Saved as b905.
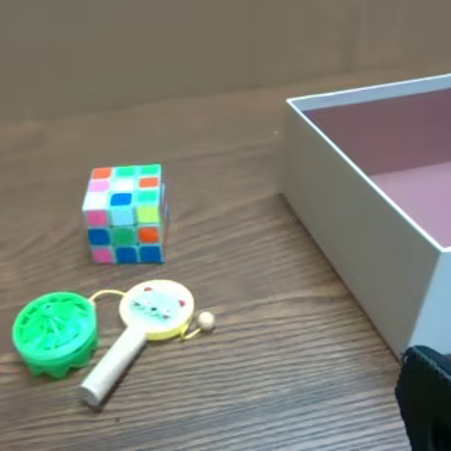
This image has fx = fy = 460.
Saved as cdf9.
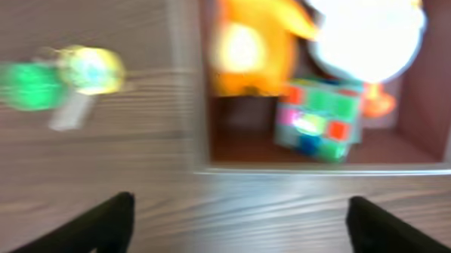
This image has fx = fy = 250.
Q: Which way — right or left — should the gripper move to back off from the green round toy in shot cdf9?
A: right
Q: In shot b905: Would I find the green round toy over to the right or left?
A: left
